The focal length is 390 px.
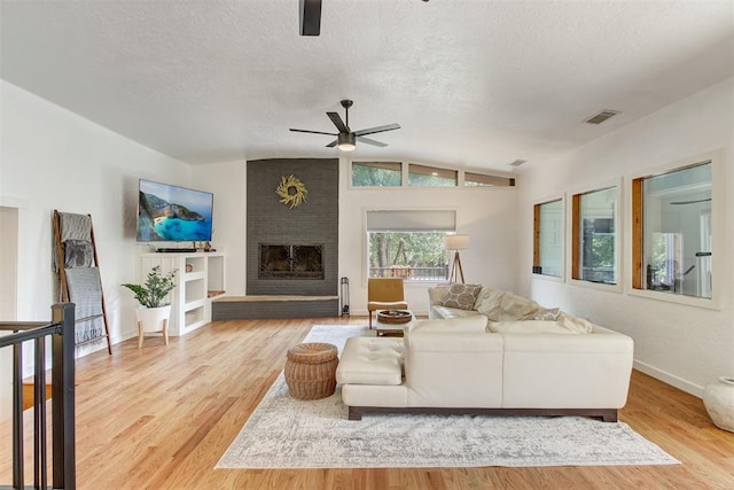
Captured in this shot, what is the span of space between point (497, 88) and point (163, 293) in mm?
4711

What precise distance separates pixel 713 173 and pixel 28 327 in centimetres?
471

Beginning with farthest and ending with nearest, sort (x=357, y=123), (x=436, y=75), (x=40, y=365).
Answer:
(x=357, y=123)
(x=436, y=75)
(x=40, y=365)

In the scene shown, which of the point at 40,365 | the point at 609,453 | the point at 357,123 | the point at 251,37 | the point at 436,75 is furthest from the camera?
the point at 357,123

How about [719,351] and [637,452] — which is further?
[719,351]

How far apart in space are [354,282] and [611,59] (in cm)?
539

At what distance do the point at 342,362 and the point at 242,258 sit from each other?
493 cm

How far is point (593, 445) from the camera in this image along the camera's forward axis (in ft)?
8.46

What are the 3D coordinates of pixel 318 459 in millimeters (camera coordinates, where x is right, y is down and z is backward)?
(-298, 1312, -2396)

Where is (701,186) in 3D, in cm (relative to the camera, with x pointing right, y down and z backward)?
(303, -53, -355)

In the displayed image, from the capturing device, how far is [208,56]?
3.25 metres

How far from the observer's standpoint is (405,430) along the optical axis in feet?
9.00

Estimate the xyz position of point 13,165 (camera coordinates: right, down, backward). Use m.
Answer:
(-3.38, -0.75, -3.74)

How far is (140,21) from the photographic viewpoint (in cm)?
273

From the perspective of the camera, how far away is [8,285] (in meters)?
3.77

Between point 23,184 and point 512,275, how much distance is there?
723 cm

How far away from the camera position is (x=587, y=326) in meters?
3.04

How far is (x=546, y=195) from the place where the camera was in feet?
20.6

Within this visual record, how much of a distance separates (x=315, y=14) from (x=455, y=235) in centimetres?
501

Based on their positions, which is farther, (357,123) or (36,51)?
(357,123)

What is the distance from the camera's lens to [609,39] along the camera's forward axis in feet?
8.96

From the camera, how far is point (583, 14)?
2.50 m
